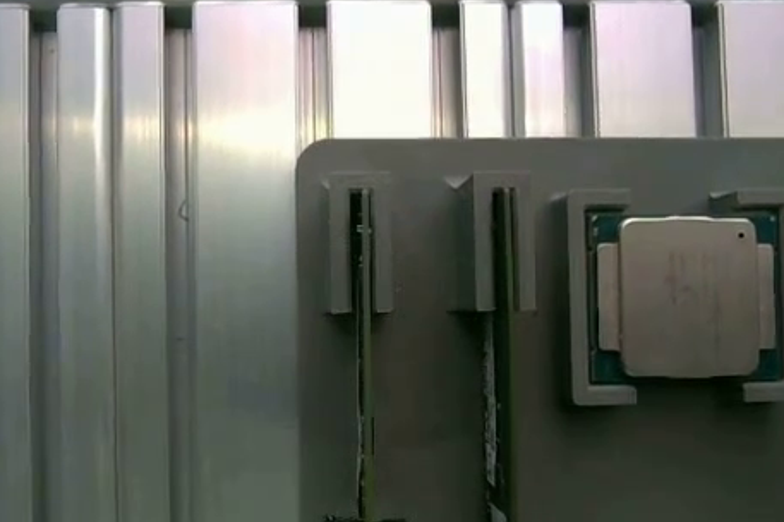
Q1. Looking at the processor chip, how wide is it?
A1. 5.1 centimetres.

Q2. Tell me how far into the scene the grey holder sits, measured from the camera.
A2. 18.7 centimetres.

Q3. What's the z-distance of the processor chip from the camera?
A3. 17.8 centimetres.

